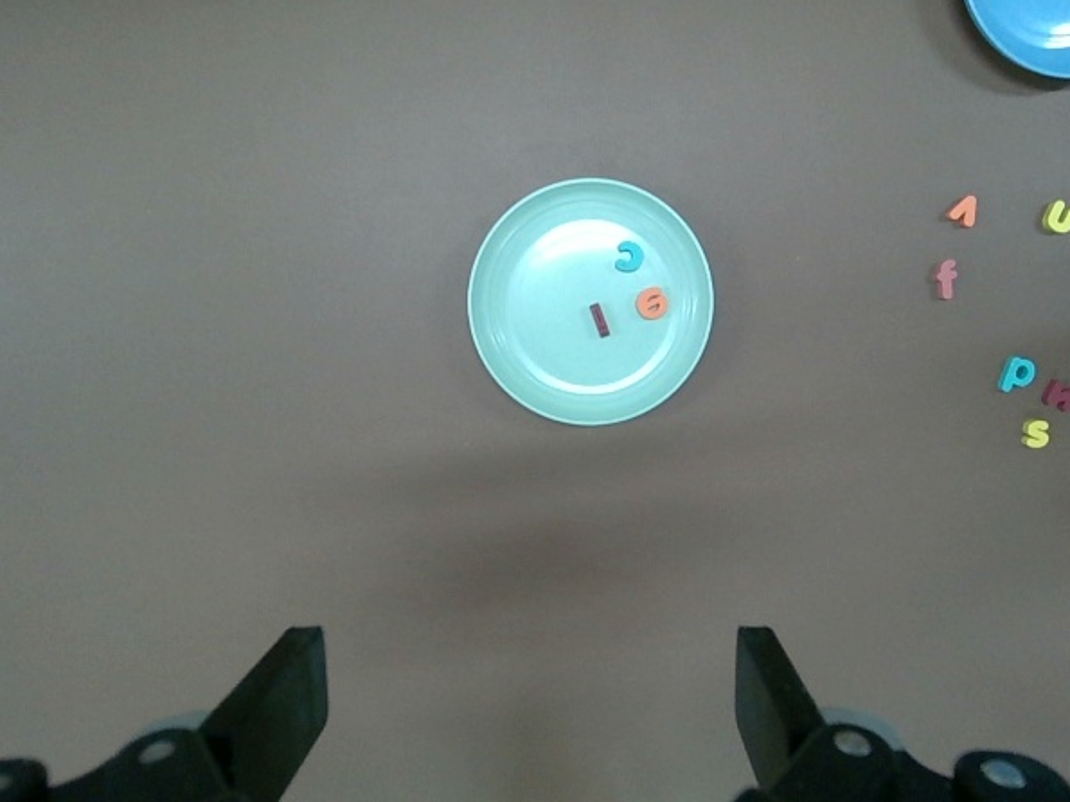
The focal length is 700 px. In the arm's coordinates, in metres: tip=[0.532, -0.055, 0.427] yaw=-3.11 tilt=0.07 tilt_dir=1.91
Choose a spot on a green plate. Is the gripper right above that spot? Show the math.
Green plate: pixel (565, 342)
Spot straight below the gripper: (554, 372)
Gap right in the picture ≈ 0.011 m
Gap up in the picture ≈ 0.025 m
Picture right, in the arm's axes = (cos(yaw), sin(yaw)) = (cos(-3.11), sin(-3.11)) = (-1.000, -0.032)
Picture up, in the arm's axes = (-sin(yaw), cos(yaw)) = (0.032, -1.000)
Move = gap right × picture right + gap up × picture up = 0.011 × (-1.000, -0.032) + 0.025 × (0.032, -1.000) = (-0.010, -0.025) m
New position = tip + move = (0.532, -0.055) + (-0.010, -0.025) = (0.522, -0.080) m
Length of the move = √((-0.010)² + (-0.025)²) = 0.027 m
Lined up (within 0.02 m)? 0.027 ≥ 0.02, so no
